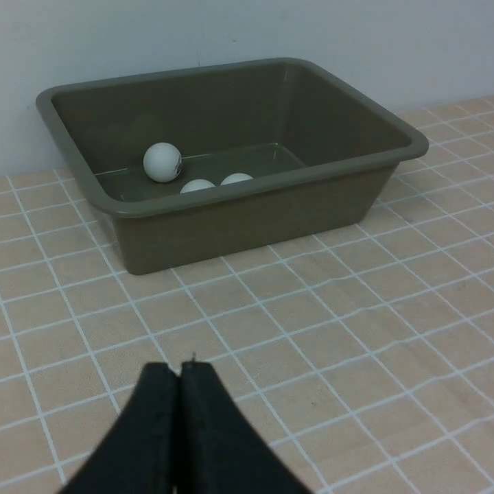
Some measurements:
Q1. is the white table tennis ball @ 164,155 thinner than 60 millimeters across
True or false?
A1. True

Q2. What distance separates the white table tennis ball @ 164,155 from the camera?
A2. Around 24.2 inches

